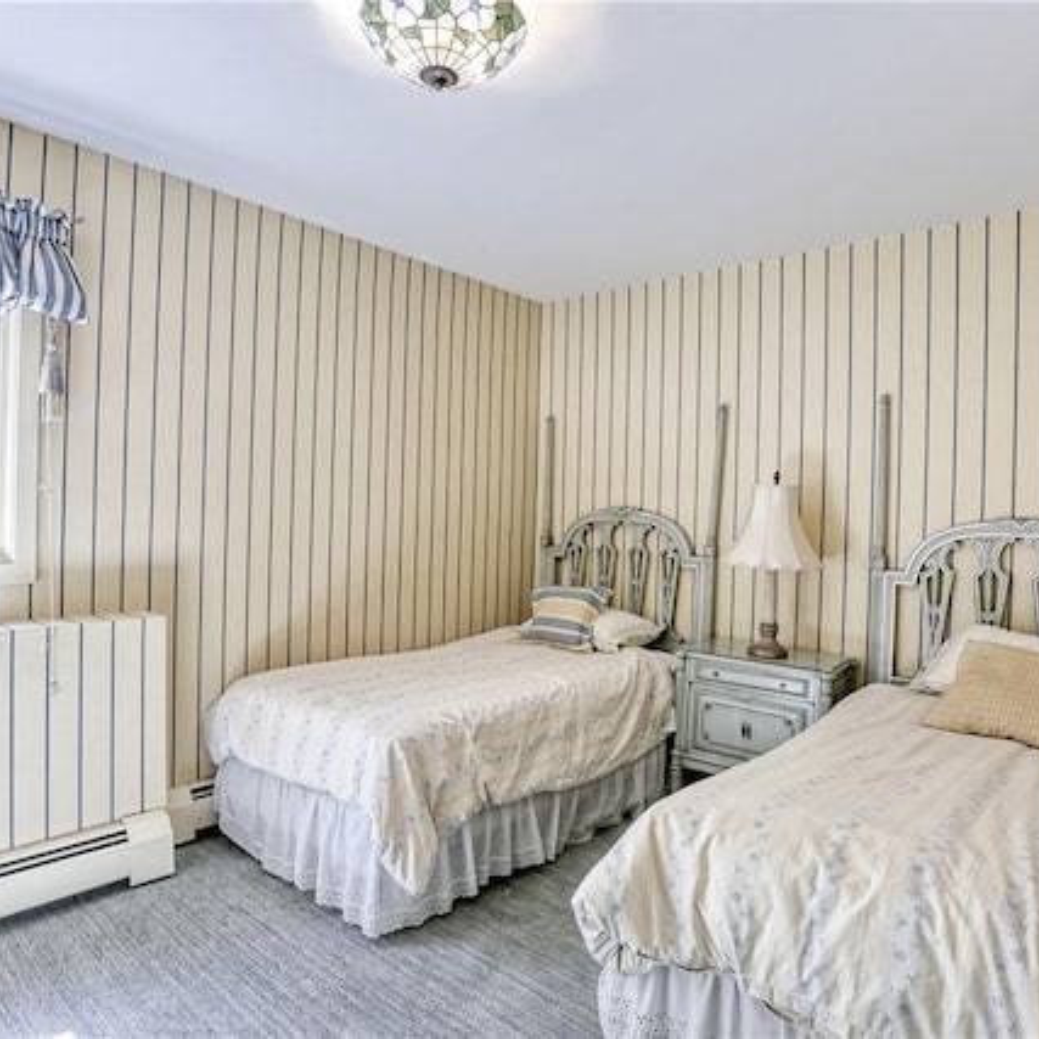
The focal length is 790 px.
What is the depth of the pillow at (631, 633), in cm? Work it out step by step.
Edge pixels: (592, 630), (662, 630)
True size ≈ 32.4 cm
Size in pixels = 662 − 592 = 70 px
Distance from the camera = focal length × true size ÷ size in pixels = 790 × 32.4 ÷ 70 = 365.7 cm
